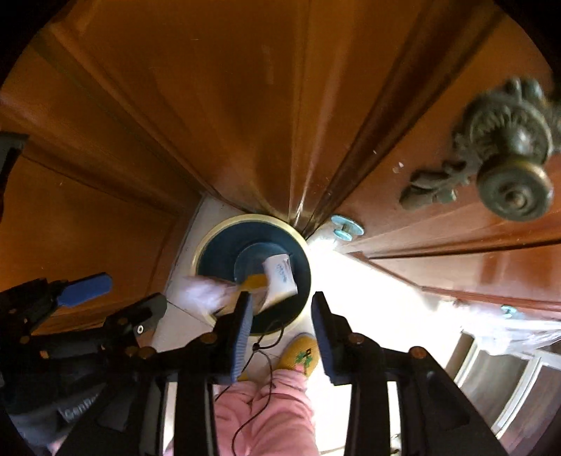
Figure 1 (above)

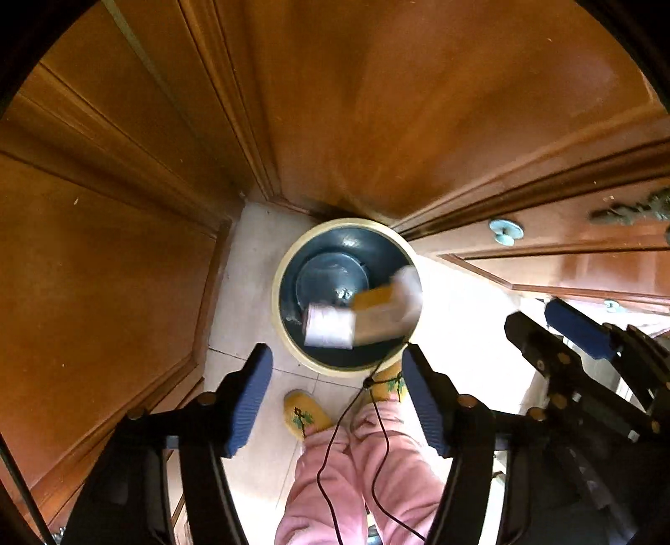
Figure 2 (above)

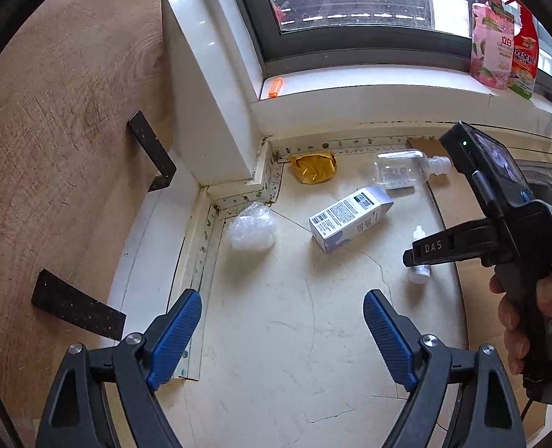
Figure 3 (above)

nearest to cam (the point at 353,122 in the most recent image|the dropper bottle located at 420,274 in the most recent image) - the dropper bottle located at 420,274 in the most recent image
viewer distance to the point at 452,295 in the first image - 372 millimetres
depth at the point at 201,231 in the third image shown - 327 millimetres
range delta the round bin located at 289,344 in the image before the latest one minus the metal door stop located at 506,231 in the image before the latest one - 151 millimetres
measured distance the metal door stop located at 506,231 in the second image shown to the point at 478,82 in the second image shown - 161 millimetres
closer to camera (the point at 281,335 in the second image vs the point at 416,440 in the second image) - the point at 281,335 in the second image
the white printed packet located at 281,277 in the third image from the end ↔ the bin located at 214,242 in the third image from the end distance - 152 millimetres
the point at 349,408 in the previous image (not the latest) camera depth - 614 millimetres
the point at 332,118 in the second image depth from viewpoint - 160 millimetres
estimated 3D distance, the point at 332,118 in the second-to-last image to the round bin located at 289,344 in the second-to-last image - 288 millimetres
